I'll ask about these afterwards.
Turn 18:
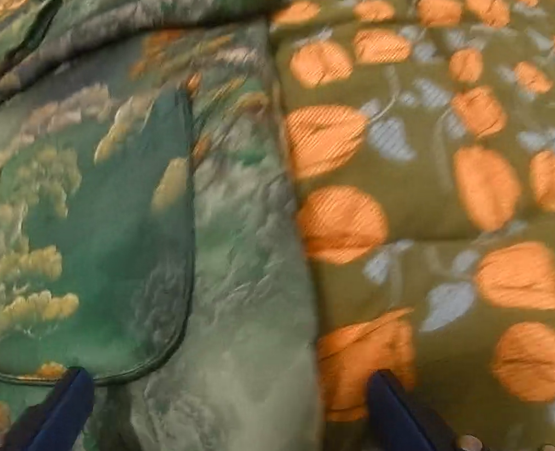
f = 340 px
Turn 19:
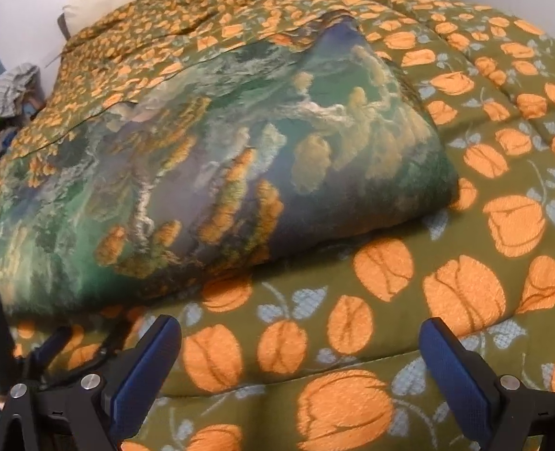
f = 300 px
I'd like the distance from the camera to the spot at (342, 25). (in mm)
215
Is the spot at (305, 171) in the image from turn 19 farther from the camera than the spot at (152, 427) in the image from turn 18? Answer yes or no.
Yes
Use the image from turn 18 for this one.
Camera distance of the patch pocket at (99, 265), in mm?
125
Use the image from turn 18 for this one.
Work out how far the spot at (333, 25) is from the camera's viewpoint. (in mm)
175
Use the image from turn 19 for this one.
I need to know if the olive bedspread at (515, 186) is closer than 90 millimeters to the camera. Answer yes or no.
No
